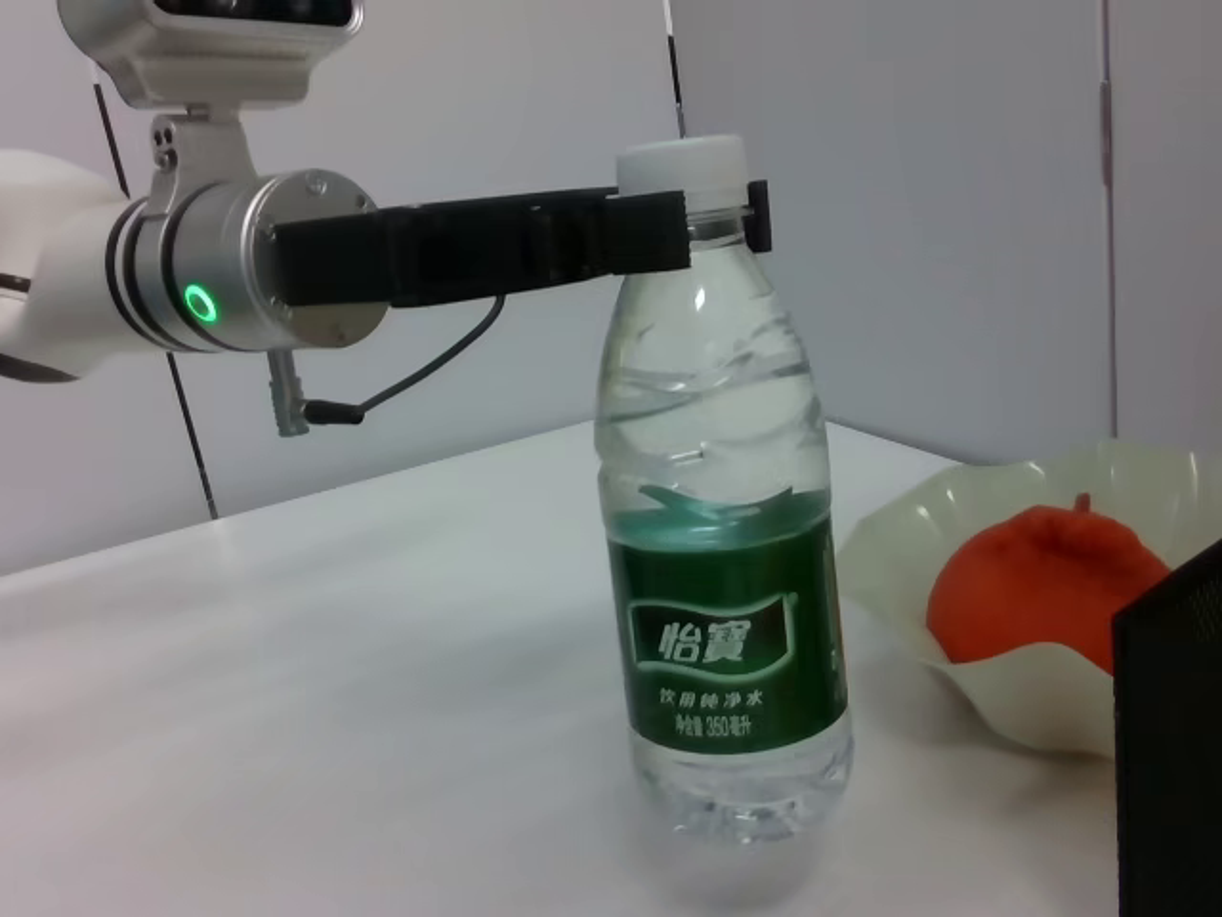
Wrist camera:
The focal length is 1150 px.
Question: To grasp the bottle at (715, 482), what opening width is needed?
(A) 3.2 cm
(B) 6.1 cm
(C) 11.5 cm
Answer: (B) 6.1 cm

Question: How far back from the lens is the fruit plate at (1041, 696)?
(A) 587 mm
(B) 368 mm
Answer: (B) 368 mm

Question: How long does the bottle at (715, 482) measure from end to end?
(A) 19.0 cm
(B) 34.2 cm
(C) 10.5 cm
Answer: (A) 19.0 cm

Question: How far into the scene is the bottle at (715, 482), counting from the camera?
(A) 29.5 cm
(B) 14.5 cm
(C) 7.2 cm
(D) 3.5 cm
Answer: (A) 29.5 cm

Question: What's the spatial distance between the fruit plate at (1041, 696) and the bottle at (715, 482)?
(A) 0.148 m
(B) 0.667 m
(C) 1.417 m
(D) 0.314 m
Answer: (A) 0.148 m

